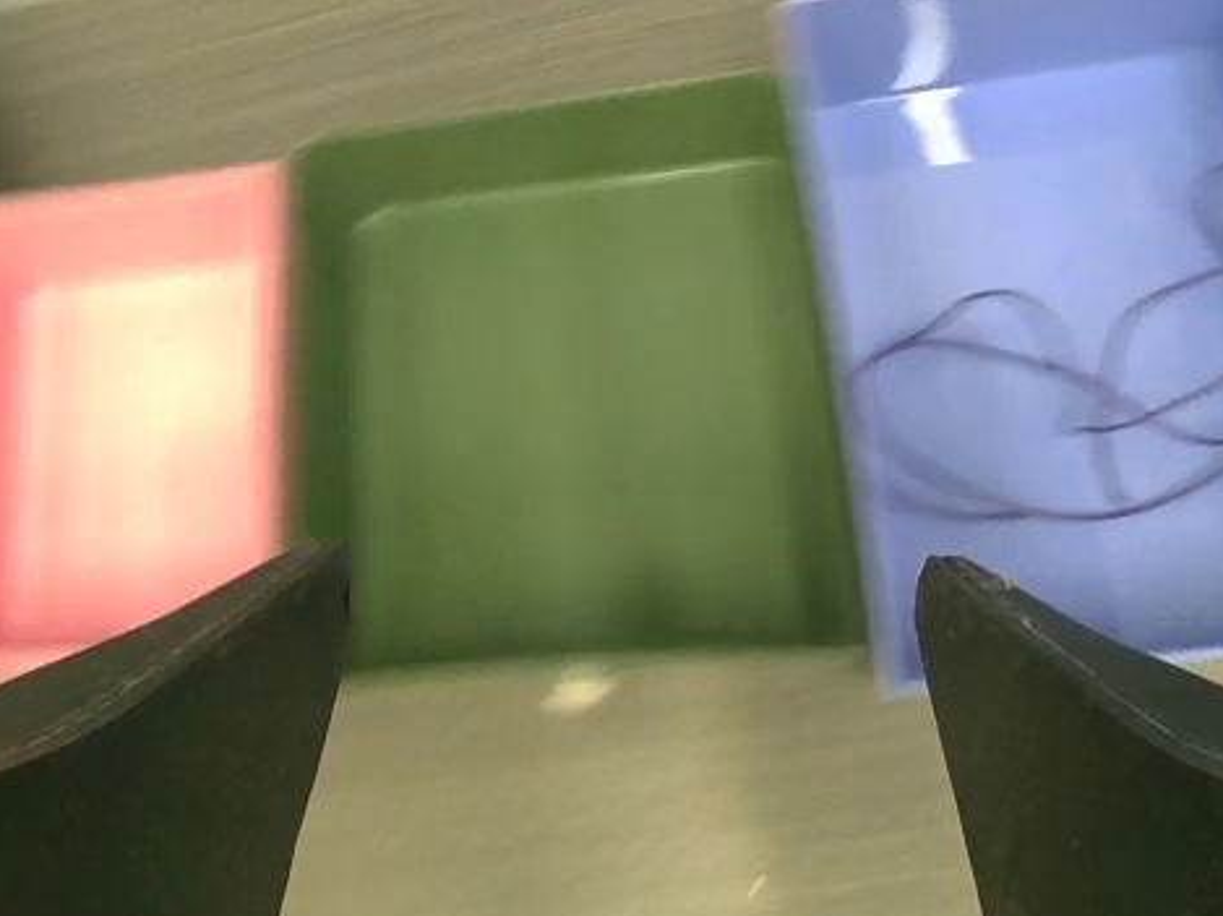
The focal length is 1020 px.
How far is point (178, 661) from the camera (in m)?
0.097
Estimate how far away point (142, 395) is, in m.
0.416
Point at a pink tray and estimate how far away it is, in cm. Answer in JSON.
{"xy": [66, 455], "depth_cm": 41.6}
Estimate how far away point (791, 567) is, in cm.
36.9
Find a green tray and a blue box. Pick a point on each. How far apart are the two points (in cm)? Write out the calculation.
Green tray: pixel (567, 416), depth ≈ 39.1 cm
Blue box: pixel (1146, 377), depth ≈ 36.3 cm
Difference across the image ≈ 20.9 cm
Depth difference = 39.1 - 36.3 = 2.8 cm
Total distance = √(difference across the image² + depth difference²) = √(20.9² + 2.8²) = 21.1 cm
